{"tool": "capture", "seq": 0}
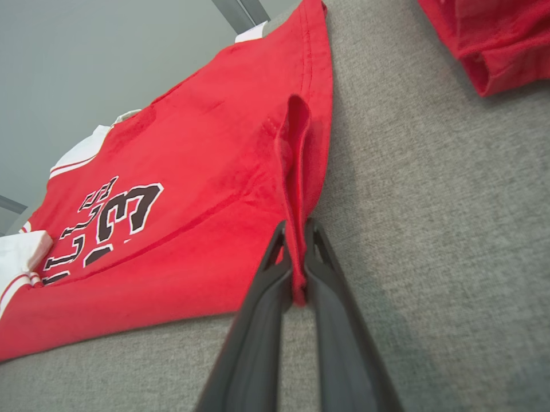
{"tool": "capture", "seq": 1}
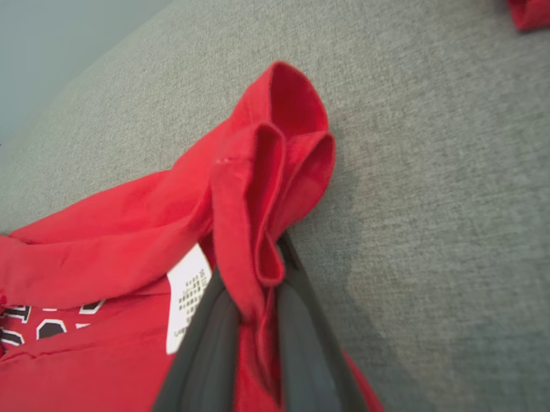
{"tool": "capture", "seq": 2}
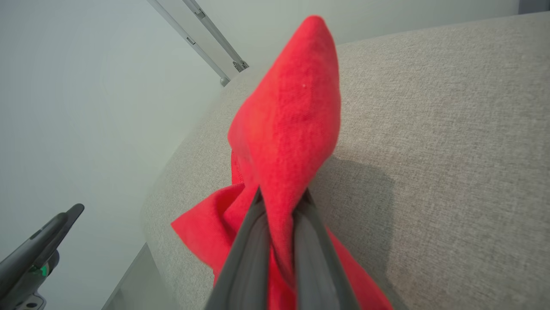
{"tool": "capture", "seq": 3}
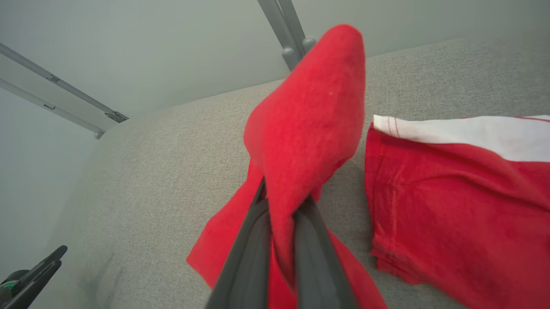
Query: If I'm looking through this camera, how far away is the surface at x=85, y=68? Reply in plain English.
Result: Close to 744 millimeters.
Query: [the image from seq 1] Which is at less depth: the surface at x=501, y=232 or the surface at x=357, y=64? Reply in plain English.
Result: It looks like the surface at x=501, y=232 is nearer.
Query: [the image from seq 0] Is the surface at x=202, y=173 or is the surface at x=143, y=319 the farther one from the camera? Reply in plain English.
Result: The surface at x=202, y=173 is the farther one.
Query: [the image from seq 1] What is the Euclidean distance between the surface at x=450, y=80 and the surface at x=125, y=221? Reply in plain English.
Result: Around 160 millimeters, point to point.
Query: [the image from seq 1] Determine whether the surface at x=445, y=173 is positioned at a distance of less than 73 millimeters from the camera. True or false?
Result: false
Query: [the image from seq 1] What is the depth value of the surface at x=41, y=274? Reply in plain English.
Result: Somewhere near 155 millimeters.
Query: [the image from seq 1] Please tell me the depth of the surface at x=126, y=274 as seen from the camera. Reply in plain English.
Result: 129 millimeters from the camera.
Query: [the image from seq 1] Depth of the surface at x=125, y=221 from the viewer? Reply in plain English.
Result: It's roughly 146 millimeters from the lens.
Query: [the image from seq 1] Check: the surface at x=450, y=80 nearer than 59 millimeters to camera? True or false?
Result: false
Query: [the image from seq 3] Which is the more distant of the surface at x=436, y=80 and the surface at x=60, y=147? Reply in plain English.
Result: The surface at x=60, y=147 is farther.
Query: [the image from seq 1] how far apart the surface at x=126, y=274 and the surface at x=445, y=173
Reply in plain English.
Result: Somewhere around 138 millimeters.
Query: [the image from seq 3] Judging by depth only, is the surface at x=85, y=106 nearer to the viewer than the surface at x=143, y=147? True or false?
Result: false
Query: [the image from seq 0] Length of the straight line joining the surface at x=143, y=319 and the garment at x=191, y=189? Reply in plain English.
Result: That's roughly 76 millimeters.
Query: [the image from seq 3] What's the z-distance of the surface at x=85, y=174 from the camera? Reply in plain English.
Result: The depth is 534 millimeters.
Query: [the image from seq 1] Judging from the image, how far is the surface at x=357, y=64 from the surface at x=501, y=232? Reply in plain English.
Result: My estimate is 87 millimeters.
